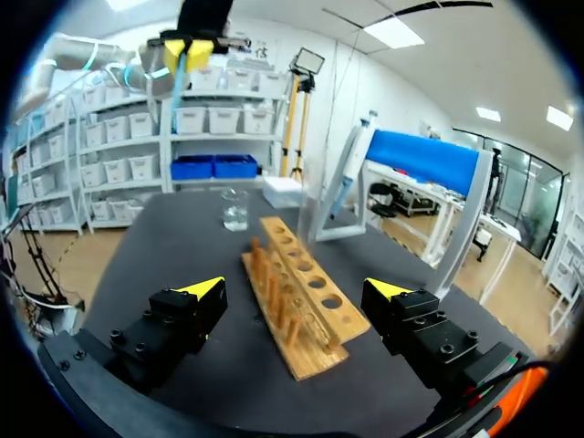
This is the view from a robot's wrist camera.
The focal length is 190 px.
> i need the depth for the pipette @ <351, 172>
34.7 cm.
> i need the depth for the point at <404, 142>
27.3 cm.
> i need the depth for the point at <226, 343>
18.7 cm.
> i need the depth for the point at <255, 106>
154.6 cm.
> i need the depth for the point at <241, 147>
219.6 cm.
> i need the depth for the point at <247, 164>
172.1 cm.
